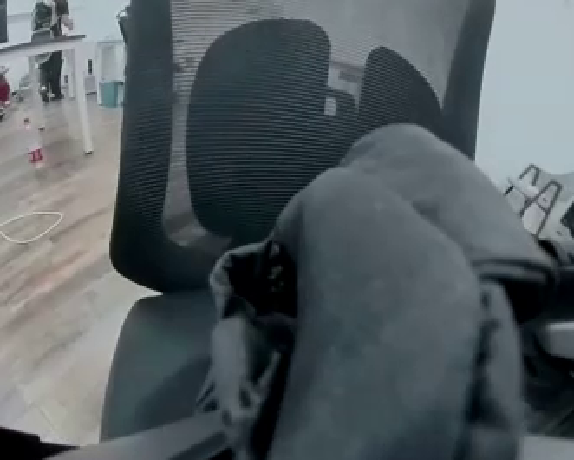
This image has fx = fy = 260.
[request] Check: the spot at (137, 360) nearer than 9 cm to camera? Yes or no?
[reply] no
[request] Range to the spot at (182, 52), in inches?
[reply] about 8.8 in
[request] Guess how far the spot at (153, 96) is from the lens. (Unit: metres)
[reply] about 0.221 m
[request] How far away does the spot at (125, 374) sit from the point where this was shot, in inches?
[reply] about 7.8 in
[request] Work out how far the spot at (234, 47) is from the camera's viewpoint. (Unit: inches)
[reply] about 9.3 in
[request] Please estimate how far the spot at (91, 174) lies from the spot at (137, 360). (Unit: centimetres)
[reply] about 161.7 cm
